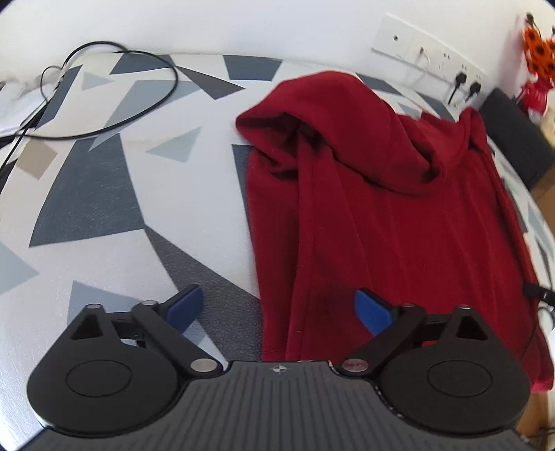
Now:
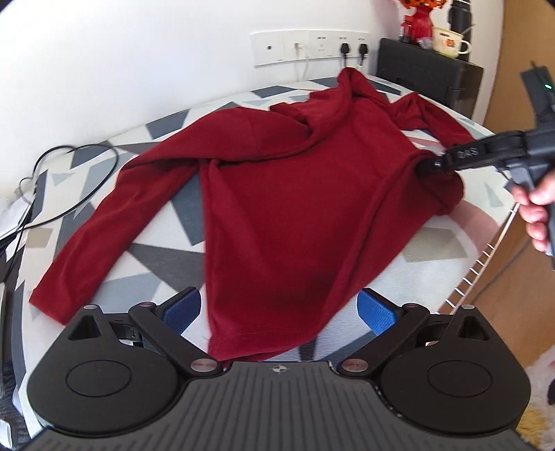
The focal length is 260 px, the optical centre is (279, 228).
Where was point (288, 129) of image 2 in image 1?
[415, 161]
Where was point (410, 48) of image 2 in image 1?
[519, 113]
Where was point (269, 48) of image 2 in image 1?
[395, 38]
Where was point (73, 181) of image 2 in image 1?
[107, 93]
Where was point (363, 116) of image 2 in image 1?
[475, 175]
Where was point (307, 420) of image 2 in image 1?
on the gripper
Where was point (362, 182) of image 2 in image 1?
[466, 269]
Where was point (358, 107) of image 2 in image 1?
[469, 159]
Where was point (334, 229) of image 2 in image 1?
hidden
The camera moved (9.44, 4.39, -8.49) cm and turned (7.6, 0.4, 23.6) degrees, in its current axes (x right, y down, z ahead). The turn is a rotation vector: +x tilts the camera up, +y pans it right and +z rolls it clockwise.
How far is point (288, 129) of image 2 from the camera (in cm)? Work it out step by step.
Match in image 1: (415, 161)
Lens distortion: too large to triangulate
Depth by eye ≈ 33.3 cm
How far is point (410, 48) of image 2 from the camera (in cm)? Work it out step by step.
Match in image 1: (519, 113)
Lens distortion: too large to triangulate
Depth by eye ≈ 54.5 cm
